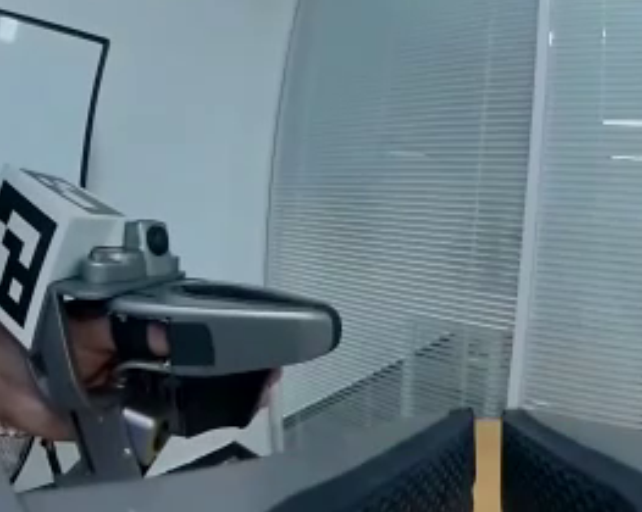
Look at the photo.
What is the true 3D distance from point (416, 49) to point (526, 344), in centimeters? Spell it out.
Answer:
One hundred three centimetres.
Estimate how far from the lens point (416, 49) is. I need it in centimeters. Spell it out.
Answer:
One hundred twelve centimetres.
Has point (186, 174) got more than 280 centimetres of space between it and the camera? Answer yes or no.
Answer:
No.
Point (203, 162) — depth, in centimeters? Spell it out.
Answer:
One hundred eighty centimetres.
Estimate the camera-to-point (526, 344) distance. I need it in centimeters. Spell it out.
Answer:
Ninety-two centimetres.
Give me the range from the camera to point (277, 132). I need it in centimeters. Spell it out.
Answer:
One hundred sixty-eight centimetres.
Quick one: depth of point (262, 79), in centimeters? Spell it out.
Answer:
One hundred seventy-two centimetres.
